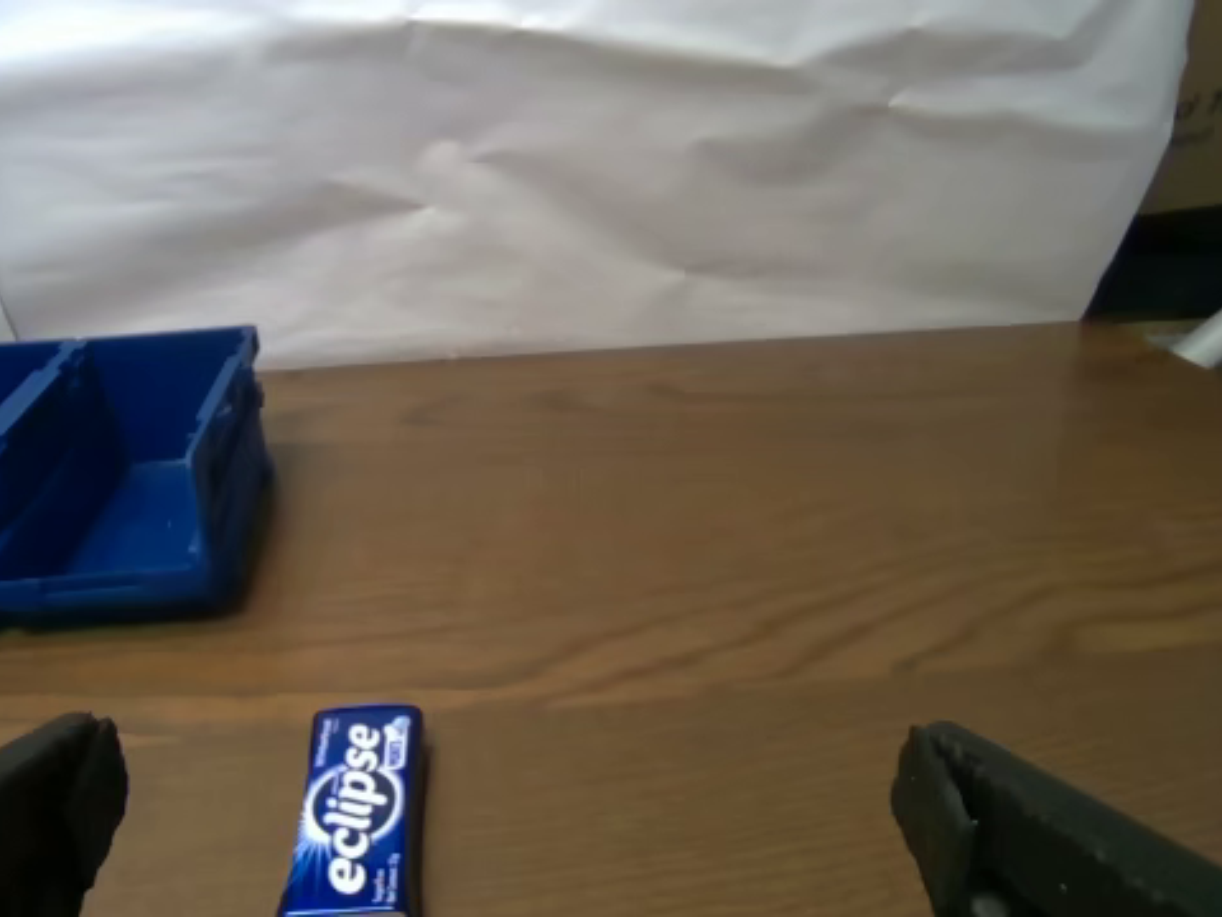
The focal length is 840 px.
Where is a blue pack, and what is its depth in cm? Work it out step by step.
Position in the image: (355, 867)
Edge pixels: (300, 809), (420, 814)
Size in the image = sqrt((420 - 300)**2 + (814 - 809)**2) = 120 px
True size ~ 3.8 cm
Distance from the camera = focal length * true size / size in the image = 840 * 3.8 / 120 = 26.6 cm
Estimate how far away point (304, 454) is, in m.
0.505
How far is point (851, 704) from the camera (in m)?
0.322
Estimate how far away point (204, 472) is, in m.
0.353
